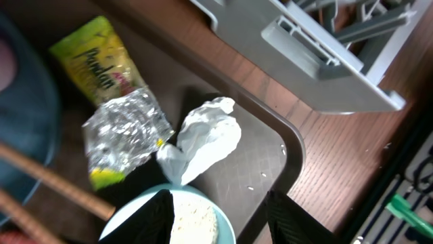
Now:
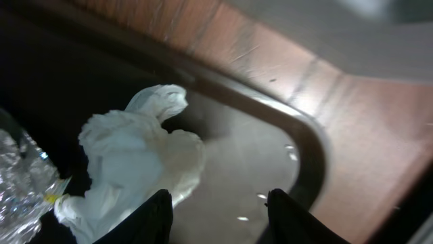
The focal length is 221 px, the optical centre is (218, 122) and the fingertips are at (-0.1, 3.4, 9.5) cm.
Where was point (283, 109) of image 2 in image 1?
[283, 121]
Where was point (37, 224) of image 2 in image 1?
[149, 156]
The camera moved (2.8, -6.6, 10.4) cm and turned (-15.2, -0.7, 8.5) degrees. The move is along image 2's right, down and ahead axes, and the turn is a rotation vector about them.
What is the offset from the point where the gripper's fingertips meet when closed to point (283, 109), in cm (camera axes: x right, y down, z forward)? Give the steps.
Match in image 1: (283, 121)
Lens distortion: small
With the camera's turn undone = (283, 121) rotated by (15.2, 0.7, -8.5) degrees = (283, 50)
Parallax in y = 50 − 109 = -59 px
Pixels from centre = 50 − 122 = -72 px
Depth = (focal length × move down − pixels from centre × move ahead) ÷ parallax = (221 × (-6.6) − (-72) × 10.4) ÷ (-59) = (-1458.6 − (-748.8)) ÷ (-59) = -709.8 ÷ (-59) = 12.0 cm
Right of the camera = (x − centre x) × depth ÷ focal length = (283 − 218) × 12.0 ÷ 221 = 3.5 cm
Down from the camera = (y − centre y) × depth ÷ focal length = (109 − 122) × 12.0 ÷ 221 = -0.7 cm
Offset = (right, down, depth) − fingertips = (3.5, -0.7, 12.0) − (-0.1, 3.4, 9.5) = (3.6, -4.1, 2.5) cm
Between the fingers? no
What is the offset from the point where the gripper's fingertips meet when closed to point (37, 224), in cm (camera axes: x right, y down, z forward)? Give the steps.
Match in image 1: (149, 156)
Lens distortion: small
With the camera's turn undone = (149, 156) rotated by (15.2, 0.7, -8.5) degrees = (154, 107)
Parallax in x = 154 − 37 = 117 px
Pixels from centre = 154 − 218 = -64 px
Depth = (focal length × move right − pixels from centre × move ahead) ÷ parallax = (221 × 2.8 − (-64) × 10.4) ÷ 117 = (618.8 − (-665.6)) ÷ 117 = 1284.4 ÷ 117 = 11.0 cm
Right of the camera ≈ -9.2 cm
Down from the camera ≈ 5.1 cm
Offset = (right, down, depth) − fingertips = (-9.2, 5.1, 11.0) − (-0.1, 3.4, 9.5) = (-9.1, 1.7, 1.5) cm
Between the fingers? no
